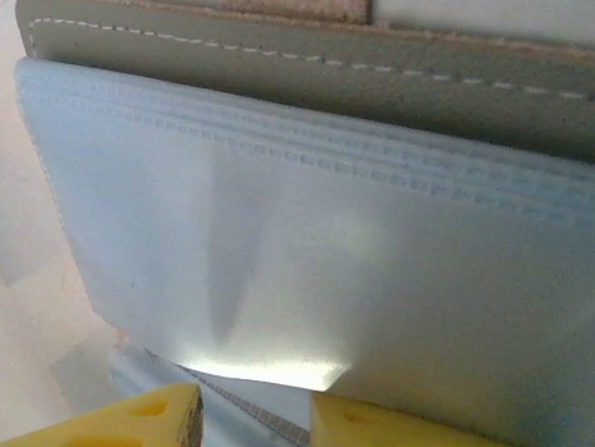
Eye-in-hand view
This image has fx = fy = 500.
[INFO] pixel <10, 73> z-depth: 109 millimetres
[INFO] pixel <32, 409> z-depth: 262 millimetres
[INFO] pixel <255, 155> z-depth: 66 millimetres
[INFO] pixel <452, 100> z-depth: 56 millimetres
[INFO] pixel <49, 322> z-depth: 174 millimetres
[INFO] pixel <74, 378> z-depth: 187 millimetres
